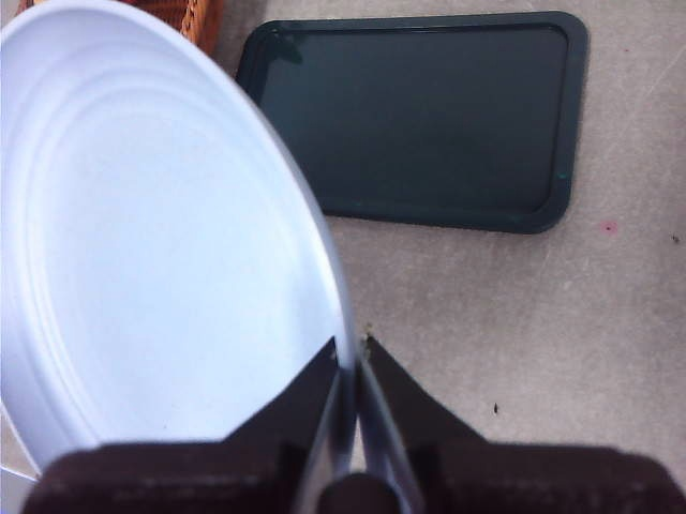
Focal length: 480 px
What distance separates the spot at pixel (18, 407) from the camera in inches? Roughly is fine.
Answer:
8 in.
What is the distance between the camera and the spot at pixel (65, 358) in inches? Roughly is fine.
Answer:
8 in.
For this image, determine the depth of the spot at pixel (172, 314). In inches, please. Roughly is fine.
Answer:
7 in.
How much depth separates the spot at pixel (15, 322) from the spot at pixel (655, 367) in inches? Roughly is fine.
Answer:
3 in.
